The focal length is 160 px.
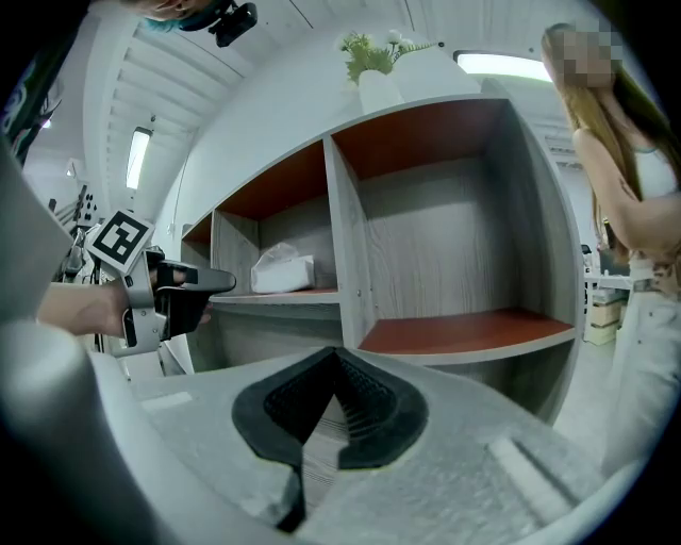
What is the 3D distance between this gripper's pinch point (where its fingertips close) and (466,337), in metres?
0.15

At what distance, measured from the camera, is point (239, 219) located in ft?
1.21

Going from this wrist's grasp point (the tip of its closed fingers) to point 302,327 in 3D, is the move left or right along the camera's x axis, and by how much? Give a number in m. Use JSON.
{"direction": "left", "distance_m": 0.076}

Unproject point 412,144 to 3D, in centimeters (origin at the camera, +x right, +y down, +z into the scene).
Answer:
(10.9, -18.9, 19.2)

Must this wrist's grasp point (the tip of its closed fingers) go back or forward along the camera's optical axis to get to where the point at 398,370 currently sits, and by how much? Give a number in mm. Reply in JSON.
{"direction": "back", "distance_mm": 33}

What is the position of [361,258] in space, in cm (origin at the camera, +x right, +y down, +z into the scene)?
(3.0, -1.7, 21.9)

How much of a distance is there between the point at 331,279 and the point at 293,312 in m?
0.12

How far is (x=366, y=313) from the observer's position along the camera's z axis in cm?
21.4

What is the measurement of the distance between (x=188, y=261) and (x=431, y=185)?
0.75 m

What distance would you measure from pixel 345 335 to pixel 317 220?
0.834 feet

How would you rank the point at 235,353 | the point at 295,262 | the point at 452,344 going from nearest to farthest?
the point at 452,344 < the point at 295,262 < the point at 235,353

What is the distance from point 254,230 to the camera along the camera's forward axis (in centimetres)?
41.0

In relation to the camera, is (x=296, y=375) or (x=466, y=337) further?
(x=466, y=337)

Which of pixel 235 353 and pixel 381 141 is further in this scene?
pixel 235 353

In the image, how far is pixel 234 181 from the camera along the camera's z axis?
511 mm

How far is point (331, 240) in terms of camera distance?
324 millimetres

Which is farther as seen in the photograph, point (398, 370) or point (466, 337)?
point (466, 337)

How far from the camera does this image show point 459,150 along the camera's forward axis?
19.0 centimetres

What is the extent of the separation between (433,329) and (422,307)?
0.07 metres

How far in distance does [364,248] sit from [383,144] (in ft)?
0.52

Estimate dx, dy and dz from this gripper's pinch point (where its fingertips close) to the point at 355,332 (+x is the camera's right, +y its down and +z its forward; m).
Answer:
(0.025, 0.015, 0.062)

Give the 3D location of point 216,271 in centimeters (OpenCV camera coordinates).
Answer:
(-16.4, 0.2, 18.5)

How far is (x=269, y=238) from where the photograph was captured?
1.320 ft

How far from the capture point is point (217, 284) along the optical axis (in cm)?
18.3

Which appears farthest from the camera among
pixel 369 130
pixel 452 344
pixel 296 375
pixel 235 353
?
pixel 235 353

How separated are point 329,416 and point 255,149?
2.826 feet

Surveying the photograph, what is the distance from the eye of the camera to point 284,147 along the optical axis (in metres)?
0.39
